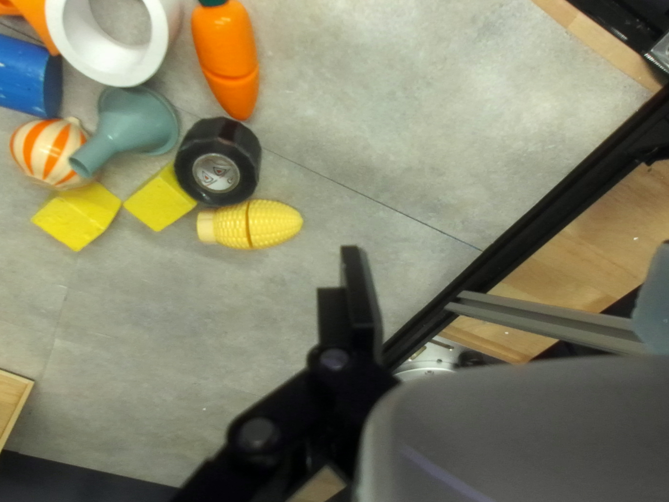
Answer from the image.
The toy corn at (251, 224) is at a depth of 36.1 cm.
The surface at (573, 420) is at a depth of 7.3 cm.
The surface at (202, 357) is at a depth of 52.9 cm.
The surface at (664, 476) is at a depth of 6.5 cm.
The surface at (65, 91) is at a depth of 32.5 cm.
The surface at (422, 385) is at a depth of 8.0 cm.
